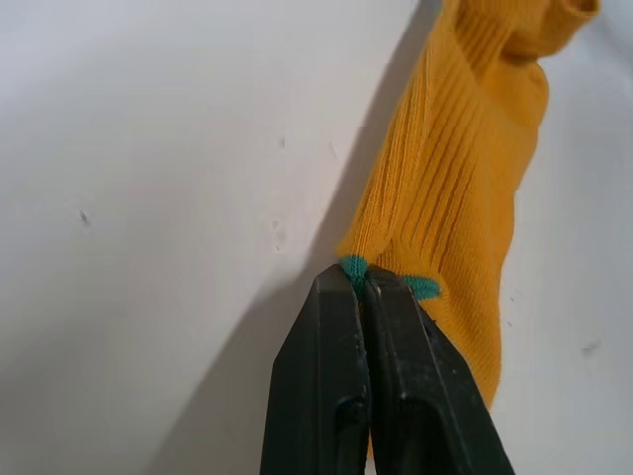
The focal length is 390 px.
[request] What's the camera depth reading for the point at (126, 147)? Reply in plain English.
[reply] It's 9.6 centimetres away.
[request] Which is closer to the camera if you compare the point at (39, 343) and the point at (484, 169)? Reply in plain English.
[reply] The closer one is the point at (39, 343).
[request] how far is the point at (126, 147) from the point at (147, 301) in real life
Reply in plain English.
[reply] Best guess: 3.9 centimetres.
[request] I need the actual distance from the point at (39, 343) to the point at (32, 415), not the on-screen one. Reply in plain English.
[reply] I'd say 1.3 centimetres.
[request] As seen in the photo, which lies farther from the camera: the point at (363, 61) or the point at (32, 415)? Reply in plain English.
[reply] I think the point at (363, 61).
